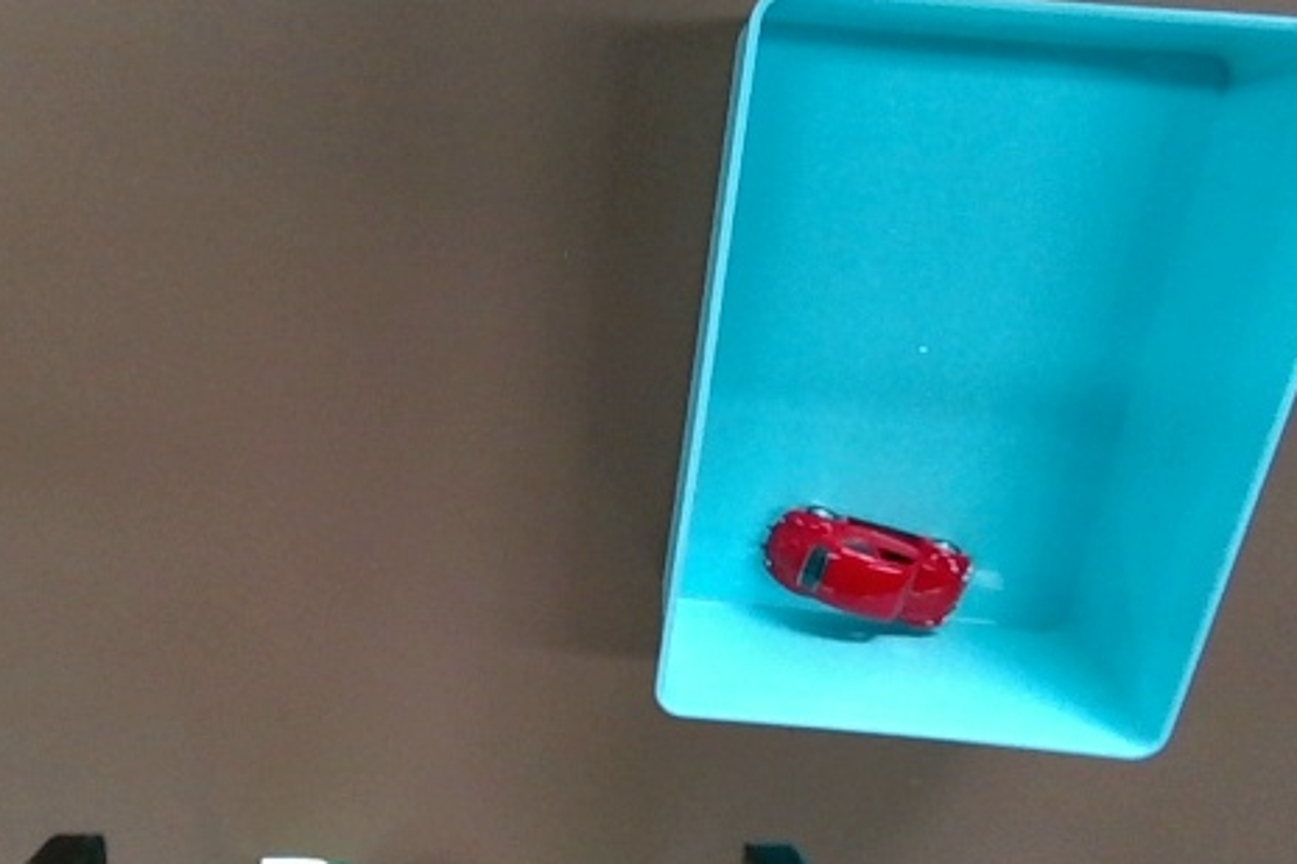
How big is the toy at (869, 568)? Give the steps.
Actual size ≈ 10.1 cm
Opposite edges: (766, 540), (960, 594)
Apparent size = sqrt((960 - 766)^2 + (594 - 540)^2) = 201 px
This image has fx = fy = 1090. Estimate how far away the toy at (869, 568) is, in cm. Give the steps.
Depth = focal length * actual size / apparent size = 1090 * 10.1 / 201 = 54.8 cm
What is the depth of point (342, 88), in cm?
50.9
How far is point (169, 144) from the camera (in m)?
0.521
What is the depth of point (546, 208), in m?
0.526
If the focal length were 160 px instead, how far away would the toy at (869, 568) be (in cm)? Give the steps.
Depth = focal length * actual size / apparent size = 160 * 10.1 / 201 = 8.0 cm
